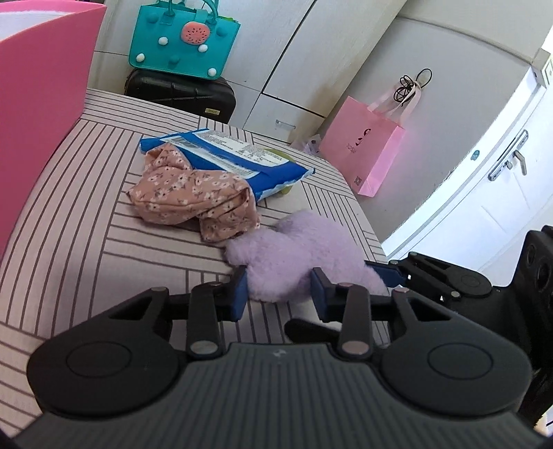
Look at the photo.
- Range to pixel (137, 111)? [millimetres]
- 235 mm from the camera.
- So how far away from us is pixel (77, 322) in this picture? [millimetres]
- I'd say 93 mm.
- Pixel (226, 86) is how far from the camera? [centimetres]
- Around 75.4 cm.
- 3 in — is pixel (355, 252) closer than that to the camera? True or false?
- False
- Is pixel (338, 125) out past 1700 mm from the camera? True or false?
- False
